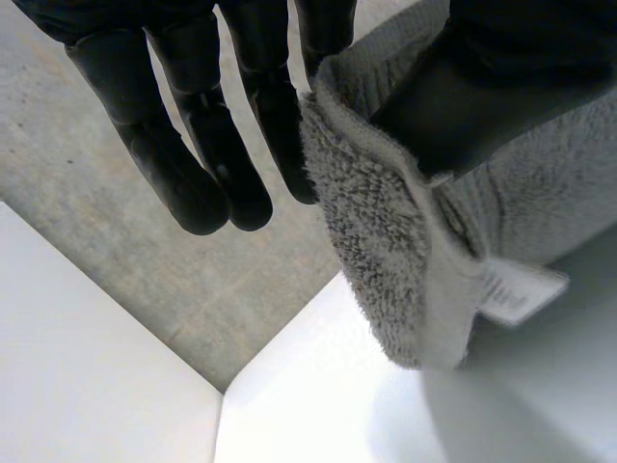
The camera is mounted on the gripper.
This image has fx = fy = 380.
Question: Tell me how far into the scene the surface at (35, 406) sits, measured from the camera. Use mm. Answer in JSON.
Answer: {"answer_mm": 386}

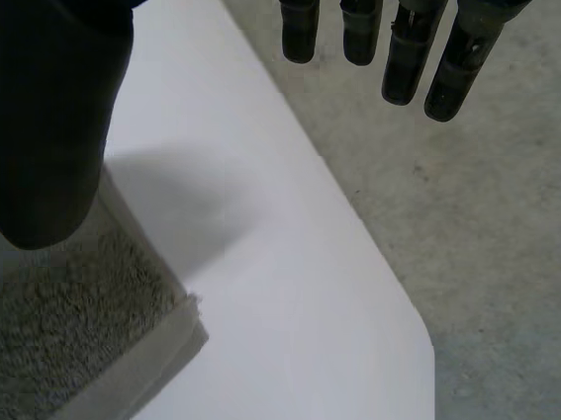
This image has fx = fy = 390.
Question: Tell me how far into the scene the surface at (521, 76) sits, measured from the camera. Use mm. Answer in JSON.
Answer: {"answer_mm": 456}

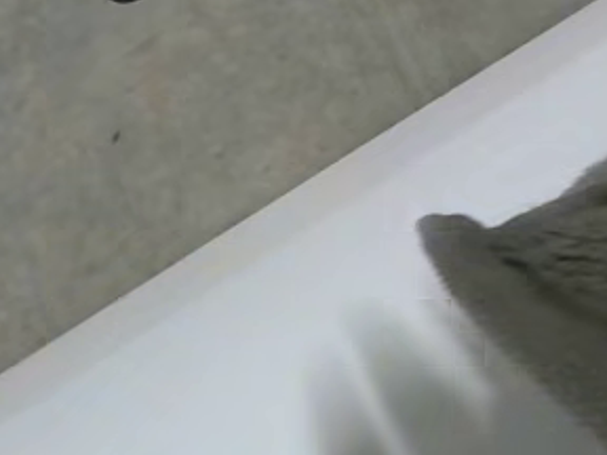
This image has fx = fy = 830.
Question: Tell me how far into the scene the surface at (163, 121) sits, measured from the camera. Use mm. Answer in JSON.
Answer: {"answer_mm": 618}

